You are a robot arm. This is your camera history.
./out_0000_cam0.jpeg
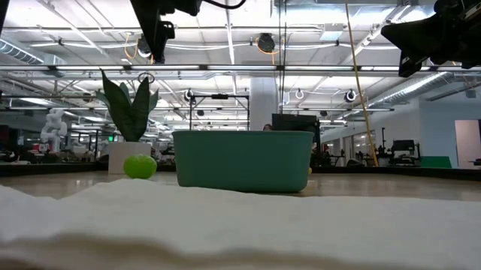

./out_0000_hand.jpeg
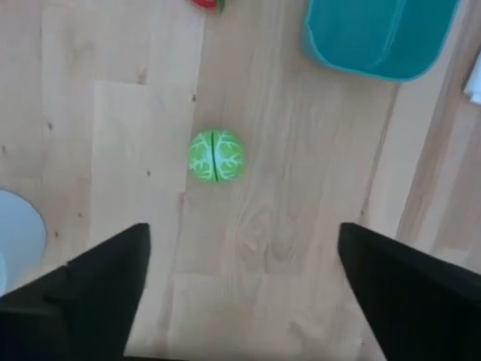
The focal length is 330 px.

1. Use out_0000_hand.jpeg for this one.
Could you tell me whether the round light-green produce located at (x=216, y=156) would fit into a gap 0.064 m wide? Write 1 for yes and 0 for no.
1
